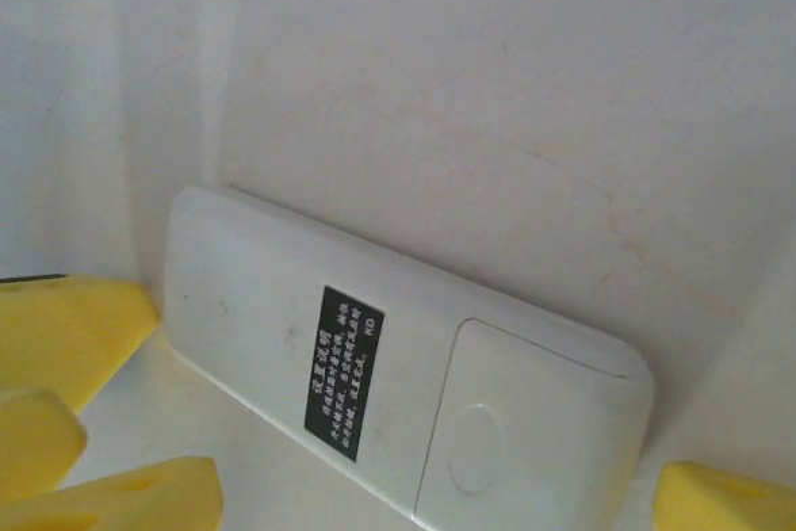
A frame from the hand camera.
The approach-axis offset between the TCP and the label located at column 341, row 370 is 1 in.
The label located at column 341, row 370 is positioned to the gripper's left.
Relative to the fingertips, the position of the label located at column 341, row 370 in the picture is higher.
